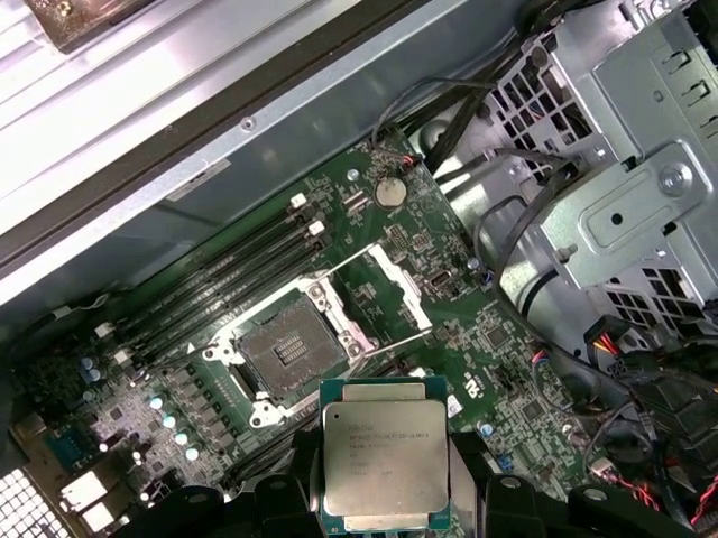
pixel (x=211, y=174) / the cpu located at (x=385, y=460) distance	4.6 inches
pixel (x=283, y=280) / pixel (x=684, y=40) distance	10.1 inches
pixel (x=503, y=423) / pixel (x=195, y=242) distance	9.5 inches
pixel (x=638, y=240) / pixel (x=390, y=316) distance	5.9 inches
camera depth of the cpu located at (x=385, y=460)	5.8 inches
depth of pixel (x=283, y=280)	11.7 inches
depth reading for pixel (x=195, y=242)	11.1 inches
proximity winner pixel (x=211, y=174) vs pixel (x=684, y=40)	pixel (x=211, y=174)
